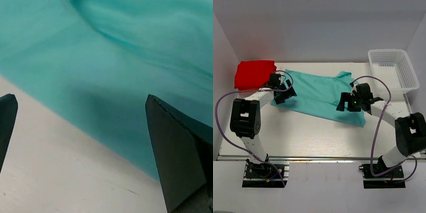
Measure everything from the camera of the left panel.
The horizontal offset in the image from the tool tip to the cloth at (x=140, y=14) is 46 millimeters right.
